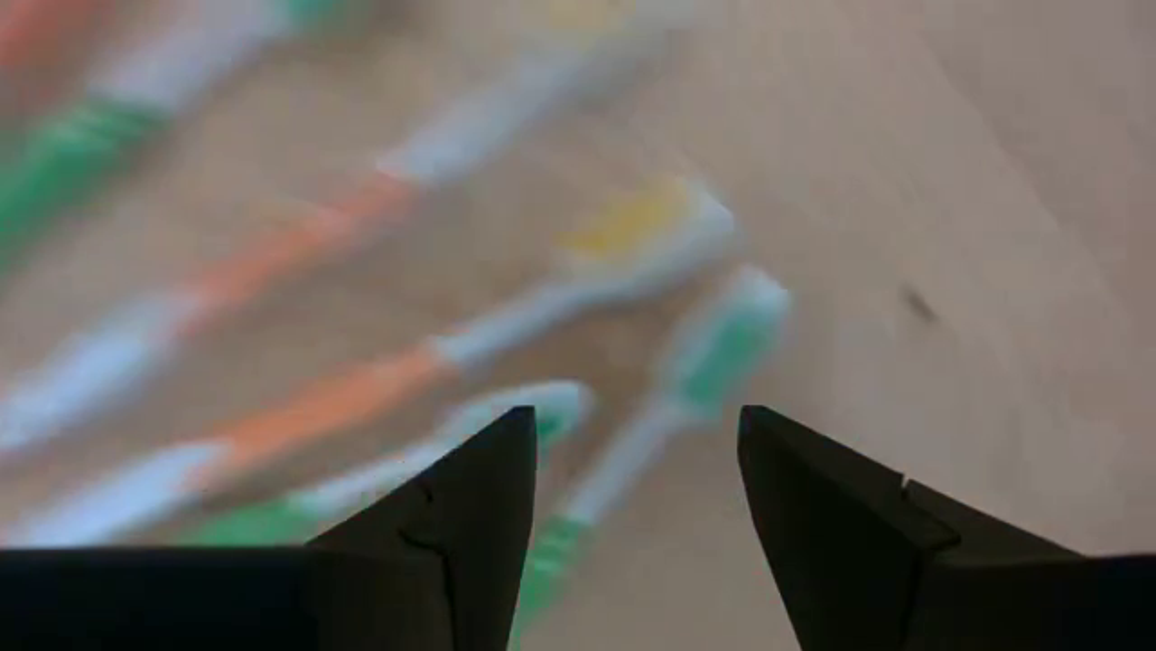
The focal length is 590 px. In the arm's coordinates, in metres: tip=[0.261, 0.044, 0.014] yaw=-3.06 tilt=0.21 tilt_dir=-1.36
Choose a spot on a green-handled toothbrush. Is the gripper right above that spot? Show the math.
Green-handled toothbrush: at (725, 342)
Where the gripper would land: (630, 396)
Gap right in the image ≈ 0.020 m
Gap up in the image ≈ 0.012 m
Image right, in the arm's axes = (cos(yaw), sin(yaw)) = (cos(-3.06), sin(-3.06)) = (-0.997, -0.082)
Image up, in the arm's axes = (-sin(yaw), cos(yaw)) = (0.082, -0.997)
Move = gap right × image right + gap up × image up = 0.020 × (-0.997, -0.082) + 0.012 × (0.082, -0.997) = (-0.019, -0.014) m
Goal = tip + move = (0.261, 0.044) + (-0.019, -0.014) = (0.242, 0.030) m
Distance to move = √((-0.019)² + (-0.014)²) = 0.024 m
Lined up (within 0.02 m)? 0.024 ≥ 0.02, so no
